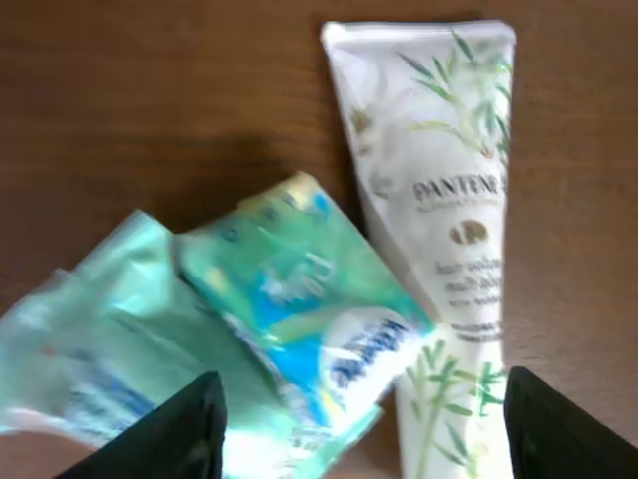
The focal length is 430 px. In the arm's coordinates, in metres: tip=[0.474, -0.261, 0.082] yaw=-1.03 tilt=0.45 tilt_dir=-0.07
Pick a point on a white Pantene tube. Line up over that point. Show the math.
White Pantene tube: pixel (444, 228)
Where the gripper would land: (334, 346)
Gap right in the image ≈ 0.043 m
Gap up in the image ≈ 0.034 m
Image right, in the arm's axes = (cos(yaw), sin(yaw)) = (cos(-1.03), sin(-1.03)) = (0.515, -0.857)
Image up, in the arm's axes = (-sin(yaw), cos(yaw)) = (0.857, 0.515)
Move = gap right × image right + gap up × image up = 0.043 × (0.515, -0.857) + 0.034 × (0.857, 0.515) = (0.051, -0.019) m
Goal = tip + move = (0.474, -0.261) + (0.051, -0.019) = (0.525, -0.280) m
Length of the move = √(0.051² + (-0.019)²) = 0.054 m
Already lined up (within 0.02 m)? 0.054 ≥ 0.02, so no
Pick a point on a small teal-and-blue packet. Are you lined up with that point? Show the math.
Small teal-and-blue packet: pixel (303, 309)
Where the gripper would land: (334, 346)
Gap right in the image ≈ -0.008 m
Gap up in the image ≈ 0.010 m
Image right, in the arm's axes = (cos(yaw), sin(yaw)) = (cos(-1.03), sin(-1.03)) = (0.515, -0.857)
Image up, in the arm's axes = (-sin(yaw), cos(yaw)) = (0.857, 0.515)
Move = gap right × image right + gap up × image up = -0.008 × (0.515, -0.857) + 0.010 × (0.857, 0.515) = (0.004, 0.012) m
Goal = tip + move = (0.474, -0.261) + (0.004, 0.012) = (0.478, -0.249) m
Length of the move = √(0.004² + 0.012²) = 0.013 m
Lined up (within 0.02 m)? 0.013 < 0.02, so yes
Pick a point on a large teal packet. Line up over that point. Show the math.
Large teal packet: pixel (68, 379)
Where the gripper would land: (334, 346)
Gap right in the image ≈ -0.072 m
Gap up in the image ≈ -0.007 m
Image right, in the arm's axes = (cos(yaw), sin(yaw)) = (cos(-1.03), sin(-1.03)) = (0.515, -0.857)
Image up, in the arm's axes = (-sin(yaw), cos(yaw)) = (0.857, 0.515)
Move = gap right × image right + gap up × image up = -0.072 × (0.515, -0.857) + (-0.007) × (0.857, 0.515) = (-0.043, 0.058) m
Goal = tip + move = (0.474, -0.261) + (-0.043, 0.058) = (0.431, -0.203) m
Length of the move = √((-0.043)² + 0.058²) = 0.072 m
Already lined up (within 0.02 m)? 0.072 ≥ 0.02, so no
